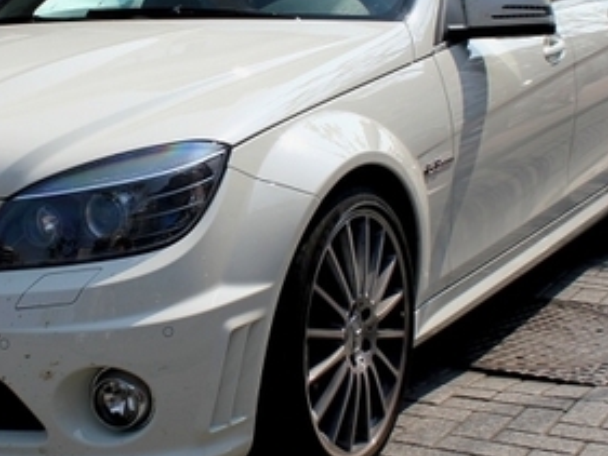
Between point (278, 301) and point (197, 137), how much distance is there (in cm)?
42

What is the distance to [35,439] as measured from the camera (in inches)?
115

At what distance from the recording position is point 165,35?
3994mm

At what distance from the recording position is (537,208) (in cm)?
491

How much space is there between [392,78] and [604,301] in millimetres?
2140

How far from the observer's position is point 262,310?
3035 millimetres

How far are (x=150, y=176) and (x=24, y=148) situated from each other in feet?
0.96

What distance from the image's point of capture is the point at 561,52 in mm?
5134

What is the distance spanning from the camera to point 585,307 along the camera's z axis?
5.46 meters

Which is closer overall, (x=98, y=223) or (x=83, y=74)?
(x=98, y=223)

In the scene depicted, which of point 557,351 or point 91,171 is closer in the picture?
point 91,171

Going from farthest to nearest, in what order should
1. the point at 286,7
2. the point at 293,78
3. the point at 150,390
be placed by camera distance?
the point at 286,7
the point at 293,78
the point at 150,390

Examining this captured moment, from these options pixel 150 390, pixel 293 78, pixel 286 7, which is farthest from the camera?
pixel 286 7

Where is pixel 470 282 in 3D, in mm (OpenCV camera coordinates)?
(519, 168, 4344)

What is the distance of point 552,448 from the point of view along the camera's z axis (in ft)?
12.7

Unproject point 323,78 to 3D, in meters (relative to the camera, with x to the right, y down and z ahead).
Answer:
(0.05, -0.38, 3.50)

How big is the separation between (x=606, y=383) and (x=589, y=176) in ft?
4.45

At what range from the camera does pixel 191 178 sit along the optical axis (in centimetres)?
296

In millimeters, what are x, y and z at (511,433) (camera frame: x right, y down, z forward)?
(590, 586, 3999)

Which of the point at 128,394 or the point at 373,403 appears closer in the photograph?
the point at 128,394

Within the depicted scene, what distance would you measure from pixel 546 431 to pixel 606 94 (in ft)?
6.98

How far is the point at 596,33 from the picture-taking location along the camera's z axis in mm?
5653

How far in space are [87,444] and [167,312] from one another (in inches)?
13.2
